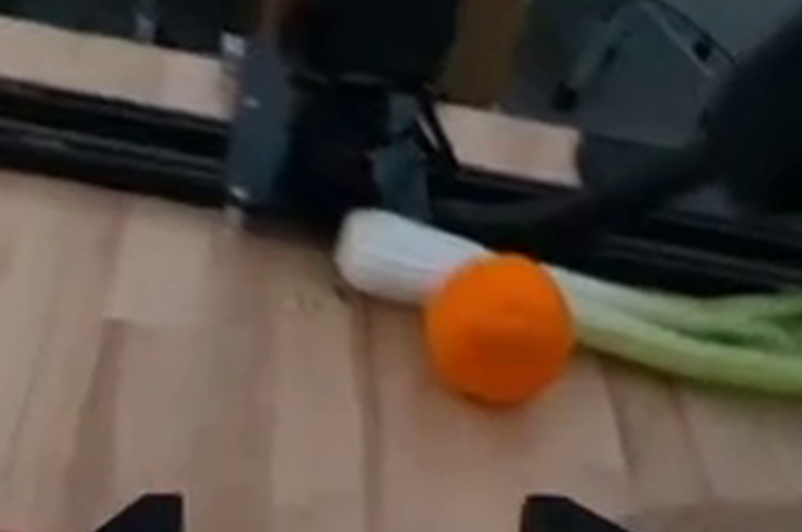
In camera coordinates, the small round orange located at (499,330) has a depth of 22.6 inches.
Edge to edge, the small round orange located at (499,330) spans 3.0 inches.
The distance separating the long green-white leek located at (646,320) and the small round orange located at (499,330) is roughly 4.7 inches.
